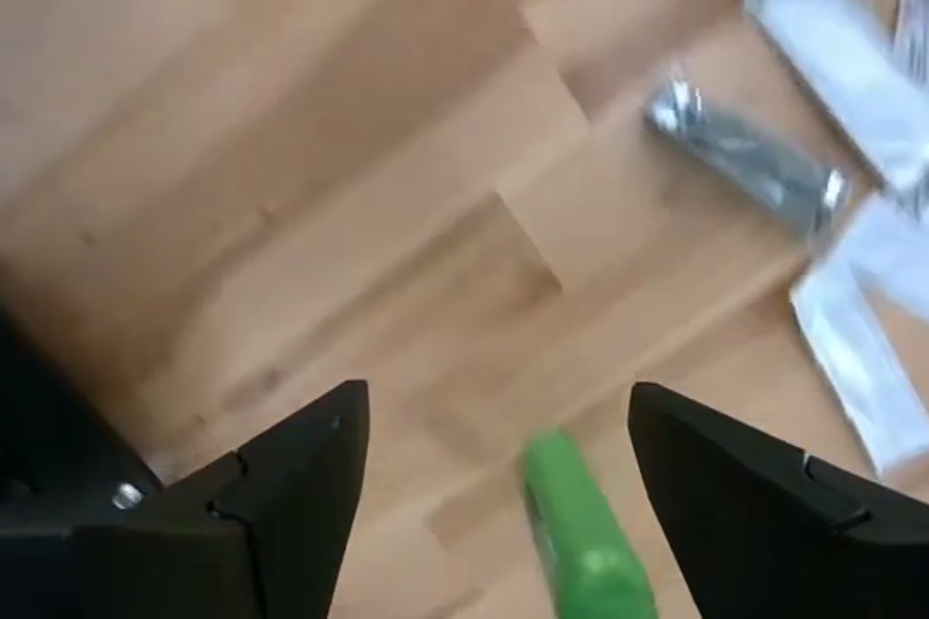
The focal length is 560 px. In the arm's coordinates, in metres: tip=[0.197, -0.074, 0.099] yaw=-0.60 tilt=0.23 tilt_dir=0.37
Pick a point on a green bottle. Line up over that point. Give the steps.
Green bottle: pixel (592, 566)
Where the gripper would land: (440, 323)
Gap right in the picture ~ 0.029 m
Gap up in the picture ~ -0.050 m
Picture right, in the arm's axes = (cos(yaw), sin(yaw)) = (cos(-0.60), sin(-0.60)) = (0.825, -0.565)
Picture up, in the arm's axes = (-sin(yaw), cos(yaw)) = (0.565, 0.825)
Move = gap right * picture right + gap up * picture up = 0.029 * (0.825, -0.565) + (-0.050) * (0.565, 0.825) = (-0.004, -0.058) m
Target = tip + move = (0.197, -0.074) + (-0.004, -0.058) = (0.193, -0.132) m
Length of the move = sqrt((-0.004)**2 + (-0.058)**2) = 0.058 m
Lined up already (within 0.02 m)? 0.058 >= 0.02, so no
